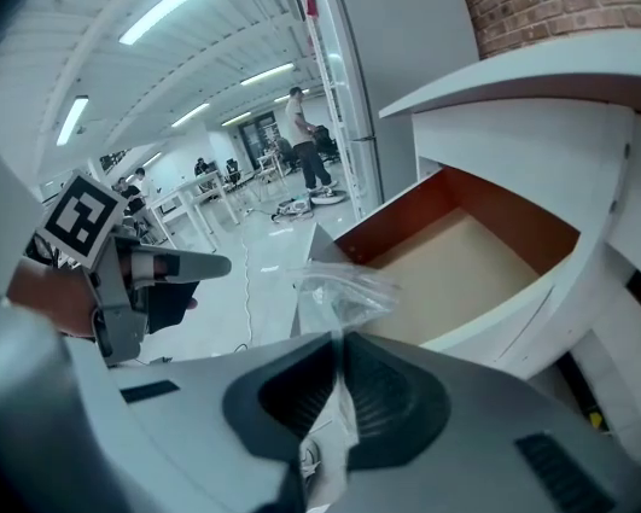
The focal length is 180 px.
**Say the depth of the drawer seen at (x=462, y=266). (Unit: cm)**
23.5 centimeters.

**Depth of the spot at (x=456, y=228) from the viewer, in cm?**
28.3 centimeters.

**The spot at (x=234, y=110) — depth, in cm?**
358.3 centimeters.

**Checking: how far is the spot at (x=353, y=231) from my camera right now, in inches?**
14.6 inches.

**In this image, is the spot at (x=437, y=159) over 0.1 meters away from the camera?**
Yes.

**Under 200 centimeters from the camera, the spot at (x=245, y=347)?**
Yes.

